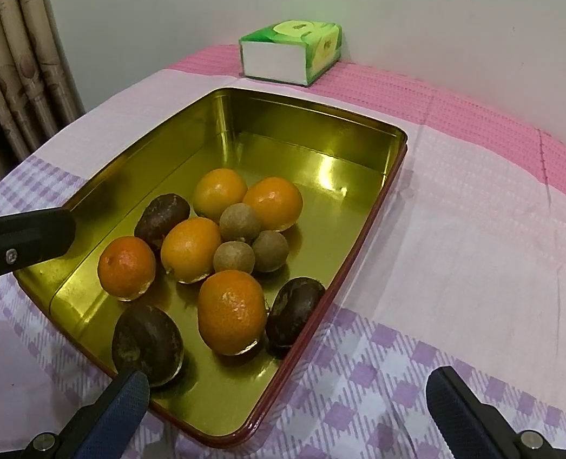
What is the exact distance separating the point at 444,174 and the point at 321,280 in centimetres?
16.4

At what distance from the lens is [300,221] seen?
0.760ft

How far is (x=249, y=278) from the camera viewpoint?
0.528 feet

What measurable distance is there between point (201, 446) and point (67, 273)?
152 millimetres

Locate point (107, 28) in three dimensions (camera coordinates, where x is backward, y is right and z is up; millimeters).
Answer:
(-645, -436, 526)

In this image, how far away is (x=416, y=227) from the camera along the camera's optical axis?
0.229m

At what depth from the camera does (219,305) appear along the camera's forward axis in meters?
0.148

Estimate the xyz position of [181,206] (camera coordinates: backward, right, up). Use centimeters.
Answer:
(-20.5, -6.4, 1.6)

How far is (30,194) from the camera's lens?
0.278 metres

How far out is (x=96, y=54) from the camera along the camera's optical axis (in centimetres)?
73.5

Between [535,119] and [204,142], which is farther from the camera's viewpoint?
[535,119]

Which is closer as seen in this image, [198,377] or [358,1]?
[198,377]

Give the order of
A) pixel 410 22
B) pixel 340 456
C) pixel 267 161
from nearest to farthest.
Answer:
pixel 340 456
pixel 267 161
pixel 410 22

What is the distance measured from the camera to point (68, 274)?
0.201m

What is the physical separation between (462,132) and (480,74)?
0.429ft

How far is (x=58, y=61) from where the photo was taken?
0.791 meters

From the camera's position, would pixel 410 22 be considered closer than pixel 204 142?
No

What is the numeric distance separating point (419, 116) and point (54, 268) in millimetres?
383

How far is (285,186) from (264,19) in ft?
1.410

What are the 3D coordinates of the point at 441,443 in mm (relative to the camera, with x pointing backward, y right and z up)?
(-129, 81, -106)

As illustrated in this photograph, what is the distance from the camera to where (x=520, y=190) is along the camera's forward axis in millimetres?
265

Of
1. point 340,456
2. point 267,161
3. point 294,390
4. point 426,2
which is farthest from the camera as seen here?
point 426,2

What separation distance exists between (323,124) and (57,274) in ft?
0.762
